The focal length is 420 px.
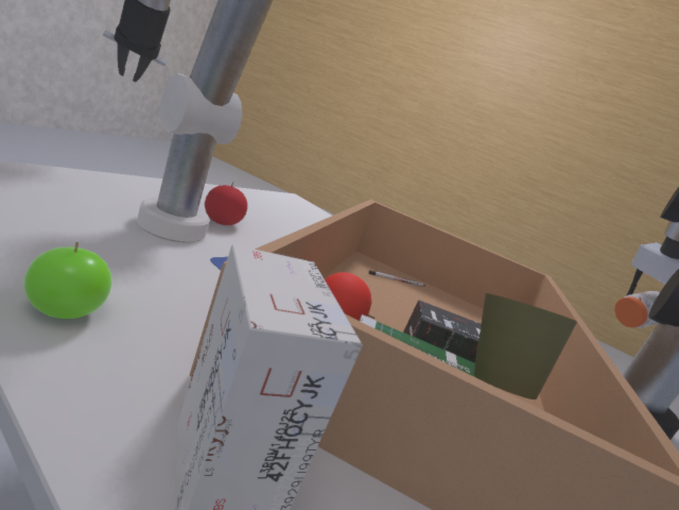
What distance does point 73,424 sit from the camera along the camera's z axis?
0.31 m

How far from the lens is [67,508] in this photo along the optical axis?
0.833 ft

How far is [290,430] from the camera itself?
0.24 m

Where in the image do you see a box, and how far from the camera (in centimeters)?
(261, 385), 21.7 centimeters

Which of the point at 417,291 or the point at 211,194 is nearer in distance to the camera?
the point at 211,194

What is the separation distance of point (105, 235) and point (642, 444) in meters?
0.66

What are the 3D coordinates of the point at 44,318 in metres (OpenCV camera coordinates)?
(-0.277, 0.059, 0.395)

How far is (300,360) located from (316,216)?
908 mm

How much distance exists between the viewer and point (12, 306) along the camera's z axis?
0.39 m

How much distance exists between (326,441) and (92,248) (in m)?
0.39

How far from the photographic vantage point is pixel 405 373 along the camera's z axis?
1.094ft

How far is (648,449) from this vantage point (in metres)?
0.35

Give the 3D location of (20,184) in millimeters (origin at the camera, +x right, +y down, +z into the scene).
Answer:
(-484, -107, 641)

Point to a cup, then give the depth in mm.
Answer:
(519,345), 400 mm

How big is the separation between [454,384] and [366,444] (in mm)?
96

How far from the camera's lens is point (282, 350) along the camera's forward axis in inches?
8.35

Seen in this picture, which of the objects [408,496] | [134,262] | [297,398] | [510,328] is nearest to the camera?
[297,398]

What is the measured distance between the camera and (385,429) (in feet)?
1.15

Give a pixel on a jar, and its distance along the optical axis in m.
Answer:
(636, 309), 0.997 m
